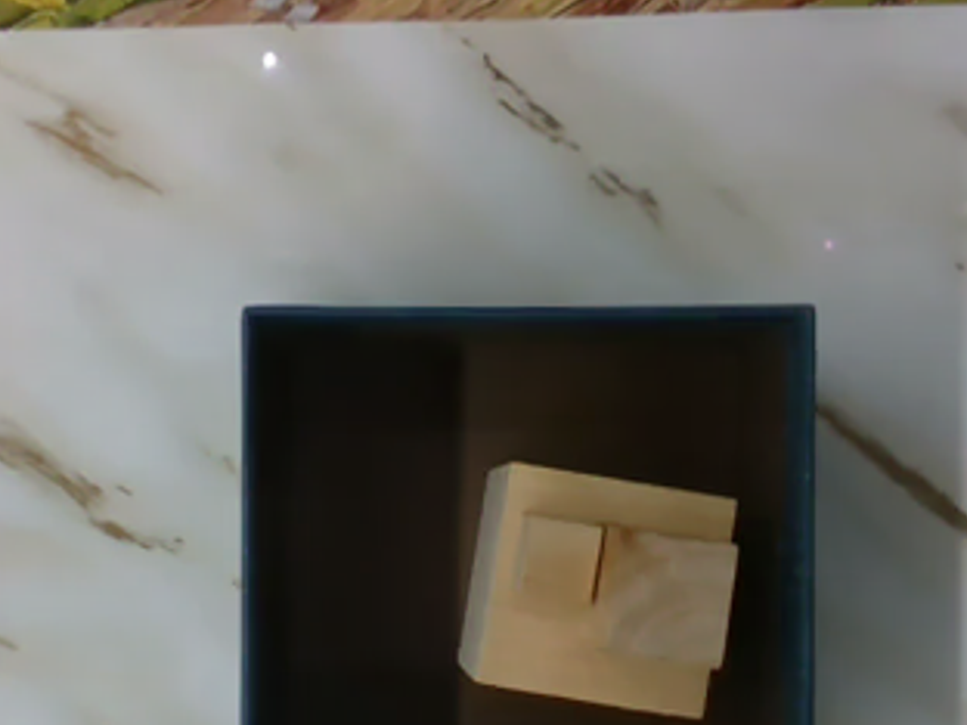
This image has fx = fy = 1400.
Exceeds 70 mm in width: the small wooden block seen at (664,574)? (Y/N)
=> N
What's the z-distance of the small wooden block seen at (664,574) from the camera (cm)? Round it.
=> 34
